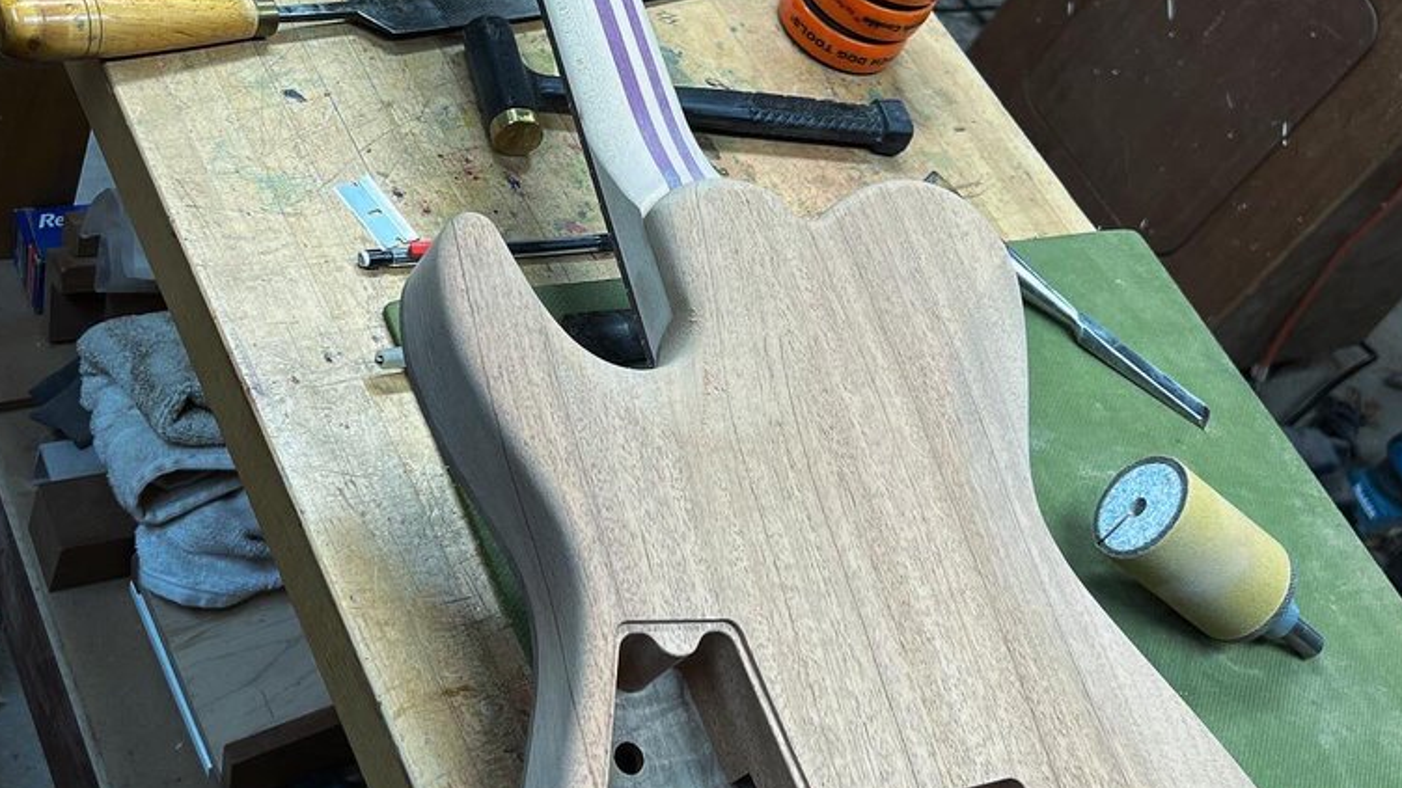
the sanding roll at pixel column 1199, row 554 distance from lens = 1.1 m
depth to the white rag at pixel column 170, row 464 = 1.4 m
